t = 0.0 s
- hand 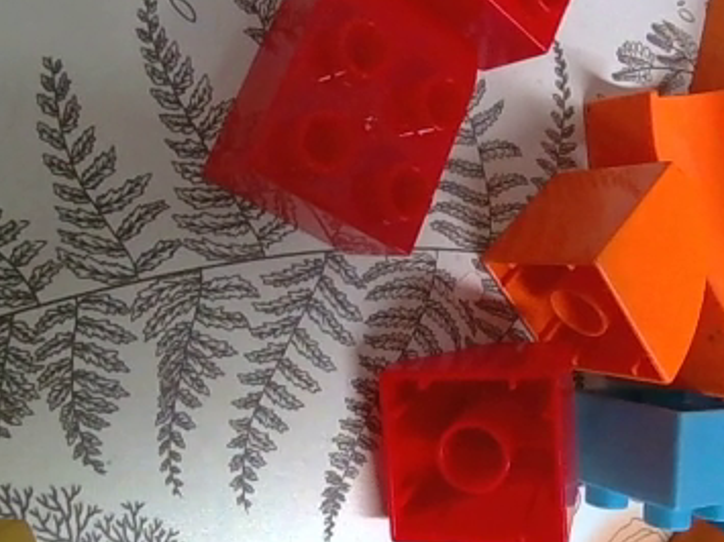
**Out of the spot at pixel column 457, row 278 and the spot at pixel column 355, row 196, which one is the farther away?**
the spot at pixel column 457, row 278

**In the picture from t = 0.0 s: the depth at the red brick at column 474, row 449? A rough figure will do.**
14 cm

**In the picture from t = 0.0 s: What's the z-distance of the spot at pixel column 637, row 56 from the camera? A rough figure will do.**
18 cm

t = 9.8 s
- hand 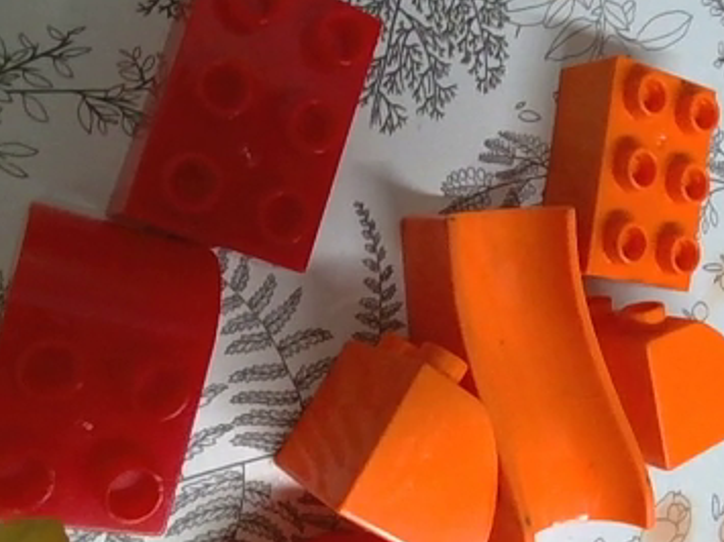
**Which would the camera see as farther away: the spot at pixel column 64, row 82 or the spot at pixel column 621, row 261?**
the spot at pixel column 621, row 261

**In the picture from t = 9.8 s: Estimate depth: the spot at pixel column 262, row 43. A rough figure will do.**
13 cm

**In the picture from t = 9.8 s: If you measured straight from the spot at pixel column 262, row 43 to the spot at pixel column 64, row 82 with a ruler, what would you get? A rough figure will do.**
4 cm

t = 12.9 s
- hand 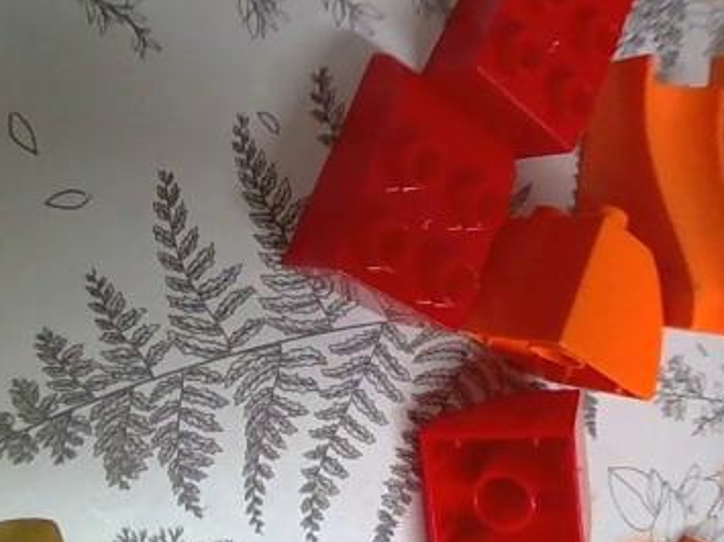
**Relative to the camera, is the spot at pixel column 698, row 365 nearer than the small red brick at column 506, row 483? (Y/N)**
N

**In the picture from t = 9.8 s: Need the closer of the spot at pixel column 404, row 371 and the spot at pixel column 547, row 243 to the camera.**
the spot at pixel column 404, row 371

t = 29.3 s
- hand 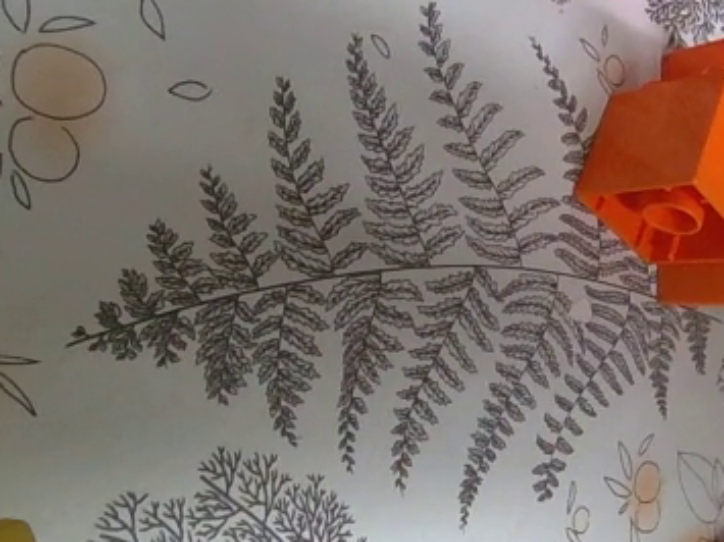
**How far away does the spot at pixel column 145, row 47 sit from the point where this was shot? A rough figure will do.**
12 cm

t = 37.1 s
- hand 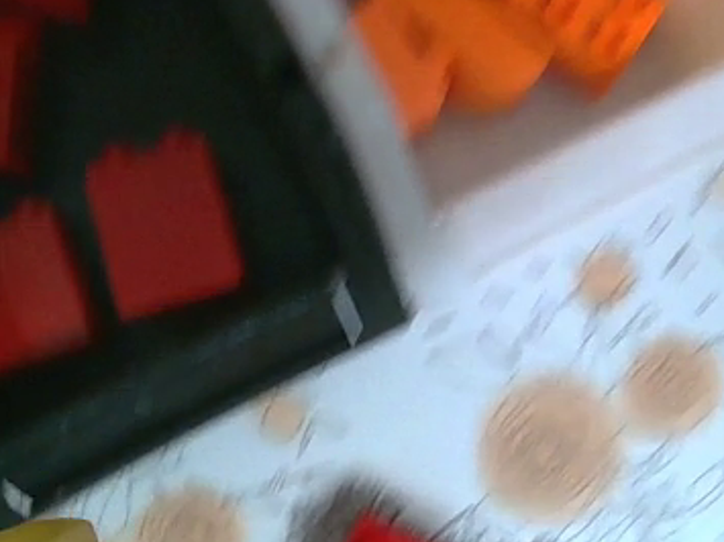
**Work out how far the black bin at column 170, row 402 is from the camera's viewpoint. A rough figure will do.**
19 cm

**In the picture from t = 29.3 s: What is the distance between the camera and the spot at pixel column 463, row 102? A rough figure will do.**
16 cm

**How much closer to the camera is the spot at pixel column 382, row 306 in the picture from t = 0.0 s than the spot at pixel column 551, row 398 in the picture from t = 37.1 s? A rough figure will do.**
8 cm

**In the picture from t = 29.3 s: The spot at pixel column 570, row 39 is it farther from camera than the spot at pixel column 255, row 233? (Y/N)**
Y

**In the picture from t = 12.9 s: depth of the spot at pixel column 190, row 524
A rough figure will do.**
15 cm

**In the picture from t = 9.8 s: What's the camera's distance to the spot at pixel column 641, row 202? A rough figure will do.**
17 cm

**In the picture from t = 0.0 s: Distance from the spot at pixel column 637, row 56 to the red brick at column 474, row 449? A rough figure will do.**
10 cm

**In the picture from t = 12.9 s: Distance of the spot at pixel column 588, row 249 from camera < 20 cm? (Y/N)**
Y

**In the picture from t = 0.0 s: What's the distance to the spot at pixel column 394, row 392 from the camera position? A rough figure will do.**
14 cm

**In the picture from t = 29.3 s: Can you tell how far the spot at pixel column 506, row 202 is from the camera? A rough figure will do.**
16 cm

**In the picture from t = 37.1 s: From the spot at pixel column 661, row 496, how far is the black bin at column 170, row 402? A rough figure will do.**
14 cm

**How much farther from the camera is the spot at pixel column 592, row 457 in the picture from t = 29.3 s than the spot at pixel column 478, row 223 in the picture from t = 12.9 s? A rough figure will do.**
3 cm

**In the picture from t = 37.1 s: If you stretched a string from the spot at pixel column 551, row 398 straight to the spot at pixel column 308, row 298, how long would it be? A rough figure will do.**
9 cm

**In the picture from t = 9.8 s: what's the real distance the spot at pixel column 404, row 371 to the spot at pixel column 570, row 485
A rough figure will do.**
4 cm

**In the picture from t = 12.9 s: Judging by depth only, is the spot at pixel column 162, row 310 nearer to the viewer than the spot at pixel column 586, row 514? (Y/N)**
Y

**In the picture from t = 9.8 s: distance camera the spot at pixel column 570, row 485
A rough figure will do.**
15 cm

